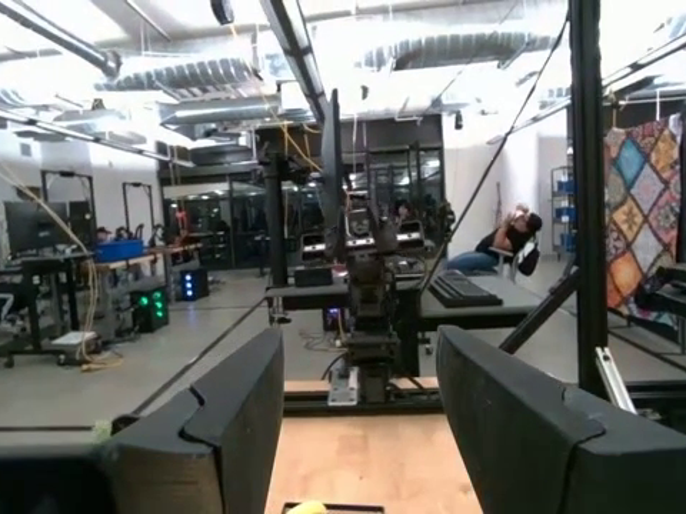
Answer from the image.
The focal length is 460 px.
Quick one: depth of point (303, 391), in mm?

About 876 millimetres.

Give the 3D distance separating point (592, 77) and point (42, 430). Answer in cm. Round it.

About 330 centimetres.

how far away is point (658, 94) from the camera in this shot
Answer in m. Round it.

About 5.02 metres.

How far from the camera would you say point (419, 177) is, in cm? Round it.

About 538 centimetres.

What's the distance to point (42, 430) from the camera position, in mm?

About 2728 millimetres.

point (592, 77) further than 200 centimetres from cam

No.

